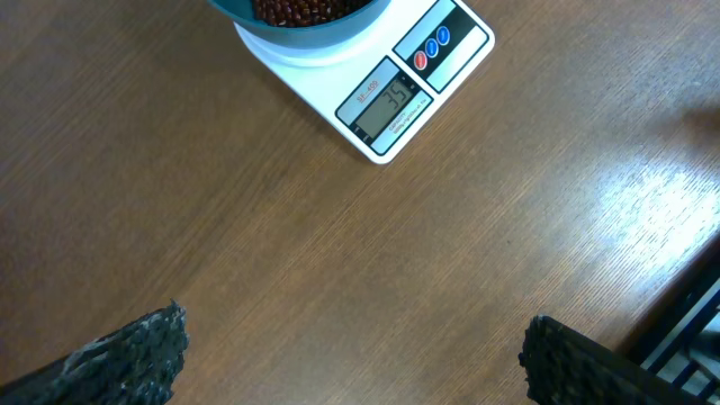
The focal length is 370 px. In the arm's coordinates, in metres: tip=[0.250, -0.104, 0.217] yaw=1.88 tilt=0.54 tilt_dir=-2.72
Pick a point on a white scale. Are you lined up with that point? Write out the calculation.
White scale: at (378, 80)
Spot straight below the gripper: (377, 262)
Gap right in the picture: about 0.000 m
Gap up in the picture: about 0.155 m
Picture right, in the arm's axes = (cos(yaw), sin(yaw)) = (cos(1.88), sin(1.88)) = (-0.304, 0.953)
Picture up, in the arm's axes = (-sin(yaw), cos(yaw)) = (-0.953, -0.304)
Move = gap right * picture right + gap up * picture up = 0.000 * (-0.304, 0.953) + 0.155 * (-0.953, -0.304) = (-0.148, -0.047) m
Goal = tip + move = (0.250, -0.104) + (-0.148, -0.047) = (0.102, -0.151) m
Length of the move = sqrt((-0.148)^2 + (-0.047)^2) = 0.155 m
Lined up (within 0.02 m)? 0.155 >= 0.02, so no
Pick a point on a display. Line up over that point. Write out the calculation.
Display: at (396, 96)
Spot straight below the gripper: (377, 262)
Gap right in the picture: about 0.015 m
Gap up in the picture: about 0.142 m
Picture right, in the arm's axes = (cos(yaw), sin(yaw)) = (cos(1.88), sin(1.88)) = (-0.304, 0.953)
Picture up, in the arm's axes = (-sin(yaw), cos(yaw)) = (-0.953, -0.304)
Move = gap right * picture right + gap up * picture up = 0.015 * (-0.304, 0.953) + 0.142 * (-0.953, -0.304) = (-0.140, -0.029) m
Goal = tip + move = (0.250, -0.104) + (-0.140, -0.029) = (0.110, -0.133) m
Length of the move = sqrt((-0.140)^2 + (-0.029)^2) = 0.143 m
Lined up already (within 0.02 m)? 0.143 >= 0.02, so no
